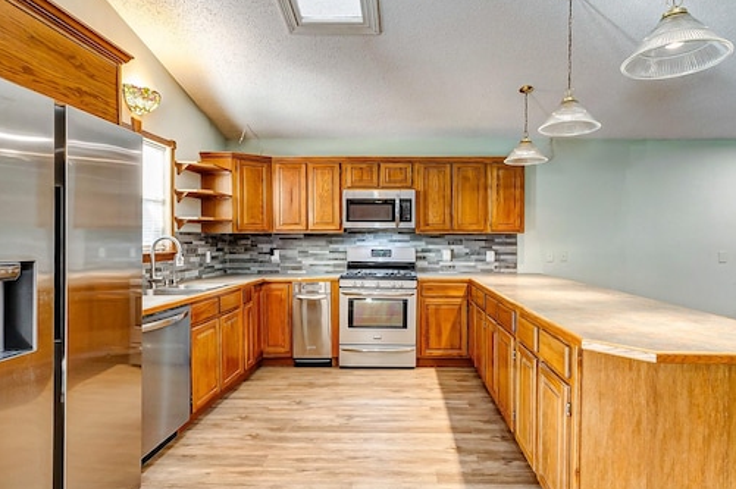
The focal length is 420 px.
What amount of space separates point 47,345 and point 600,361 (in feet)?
6.69

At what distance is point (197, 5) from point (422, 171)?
2466 millimetres

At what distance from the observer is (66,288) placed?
1.63m

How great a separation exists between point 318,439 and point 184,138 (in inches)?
116

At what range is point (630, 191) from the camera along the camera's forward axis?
4558 millimetres

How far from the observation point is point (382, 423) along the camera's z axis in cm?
288

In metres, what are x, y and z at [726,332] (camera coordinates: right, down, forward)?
(1.35, 0.33, 1.51)

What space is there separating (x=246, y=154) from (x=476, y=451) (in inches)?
135

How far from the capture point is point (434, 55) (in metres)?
3.30

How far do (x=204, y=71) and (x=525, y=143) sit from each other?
108 inches

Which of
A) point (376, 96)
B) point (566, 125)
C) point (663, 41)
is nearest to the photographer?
point (663, 41)

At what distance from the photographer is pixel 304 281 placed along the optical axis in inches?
166

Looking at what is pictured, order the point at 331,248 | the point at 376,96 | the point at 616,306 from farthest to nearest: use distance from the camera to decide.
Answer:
the point at 331,248, the point at 376,96, the point at 616,306

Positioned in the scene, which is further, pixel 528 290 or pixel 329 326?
pixel 329 326

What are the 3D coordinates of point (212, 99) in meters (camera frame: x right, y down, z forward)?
(-1.50, -1.41, 4.11)

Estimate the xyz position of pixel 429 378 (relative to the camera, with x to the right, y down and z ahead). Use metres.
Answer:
(0.58, 1.23, 3.83)

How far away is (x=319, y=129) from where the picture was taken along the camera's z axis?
4.64 meters

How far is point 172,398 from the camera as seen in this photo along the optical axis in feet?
8.56

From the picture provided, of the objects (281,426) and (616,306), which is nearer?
(616,306)

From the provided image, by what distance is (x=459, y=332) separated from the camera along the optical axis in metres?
4.11

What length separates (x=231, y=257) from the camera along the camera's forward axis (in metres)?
4.86

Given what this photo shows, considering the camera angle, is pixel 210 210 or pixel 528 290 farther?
pixel 210 210

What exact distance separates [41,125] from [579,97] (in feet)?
13.0
